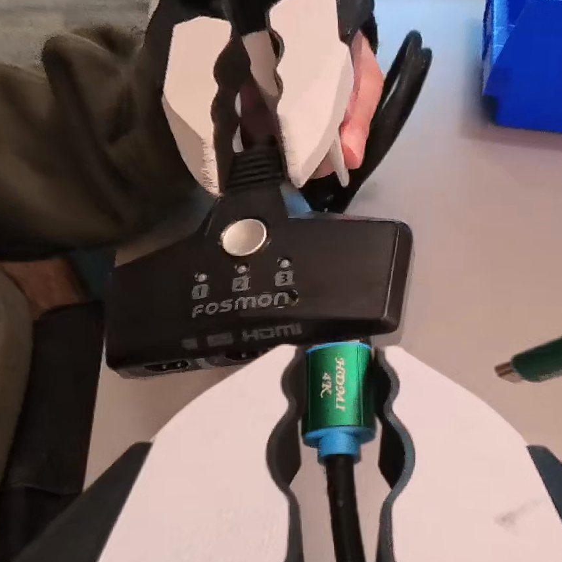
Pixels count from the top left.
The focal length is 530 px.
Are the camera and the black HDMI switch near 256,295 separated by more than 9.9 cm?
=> Yes
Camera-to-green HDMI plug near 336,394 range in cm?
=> Maybe 12.5 cm.
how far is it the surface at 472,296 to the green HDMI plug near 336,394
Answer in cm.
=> Looks like 25.3 cm.
